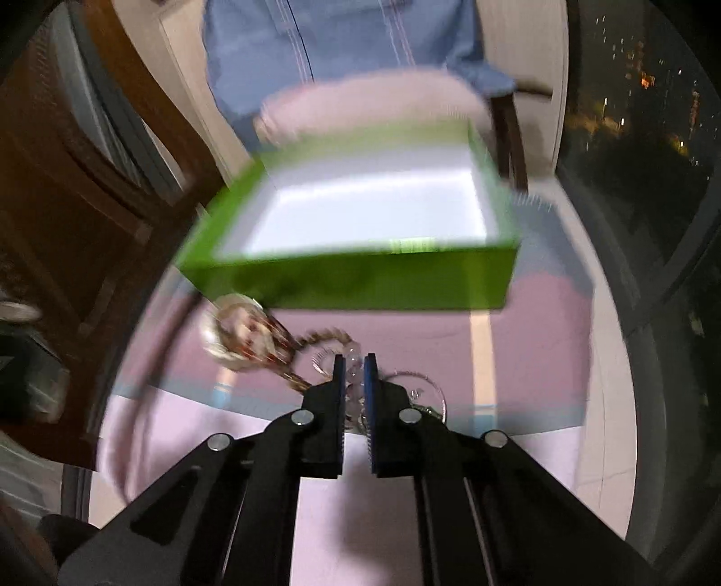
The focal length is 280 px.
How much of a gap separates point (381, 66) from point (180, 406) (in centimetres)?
99.0

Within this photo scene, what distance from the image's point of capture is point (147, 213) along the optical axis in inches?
9.06

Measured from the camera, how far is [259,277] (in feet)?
0.670

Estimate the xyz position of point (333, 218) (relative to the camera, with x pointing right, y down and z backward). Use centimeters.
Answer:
(-2.7, -8.3, -30.5)

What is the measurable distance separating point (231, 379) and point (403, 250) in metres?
0.177

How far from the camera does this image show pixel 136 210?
218 millimetres

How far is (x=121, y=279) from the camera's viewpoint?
0.204 metres

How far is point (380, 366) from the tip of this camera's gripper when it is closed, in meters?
0.068

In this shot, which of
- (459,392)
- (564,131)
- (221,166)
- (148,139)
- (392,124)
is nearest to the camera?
(459,392)

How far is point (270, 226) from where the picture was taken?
326 millimetres

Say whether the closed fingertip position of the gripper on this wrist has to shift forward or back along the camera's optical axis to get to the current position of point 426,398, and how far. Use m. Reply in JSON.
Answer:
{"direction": "forward", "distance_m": 0.042}

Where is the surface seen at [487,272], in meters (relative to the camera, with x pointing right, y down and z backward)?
(0.081, -0.013, -0.160)

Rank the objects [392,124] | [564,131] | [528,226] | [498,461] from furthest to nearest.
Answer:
[564,131]
[392,124]
[528,226]
[498,461]

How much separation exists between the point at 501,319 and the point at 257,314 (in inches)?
7.61

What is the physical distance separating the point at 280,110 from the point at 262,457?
0.516m

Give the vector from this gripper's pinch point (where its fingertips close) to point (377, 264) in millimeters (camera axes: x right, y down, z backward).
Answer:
(11, -54, -43)

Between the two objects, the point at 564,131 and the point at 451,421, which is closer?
the point at 451,421

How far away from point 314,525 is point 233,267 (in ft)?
0.647

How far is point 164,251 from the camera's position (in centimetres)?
25.2

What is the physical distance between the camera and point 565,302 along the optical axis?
0.579 ft

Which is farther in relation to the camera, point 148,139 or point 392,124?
point 148,139

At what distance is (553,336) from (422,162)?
0.805 ft

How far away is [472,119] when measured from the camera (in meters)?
0.293

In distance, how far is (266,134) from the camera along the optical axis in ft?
1.296

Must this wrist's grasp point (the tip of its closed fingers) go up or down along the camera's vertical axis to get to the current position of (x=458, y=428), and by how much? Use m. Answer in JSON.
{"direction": "down", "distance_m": 0.050}

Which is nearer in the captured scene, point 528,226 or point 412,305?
point 412,305

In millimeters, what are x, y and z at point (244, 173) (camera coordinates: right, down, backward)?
(-142, -150, -305)
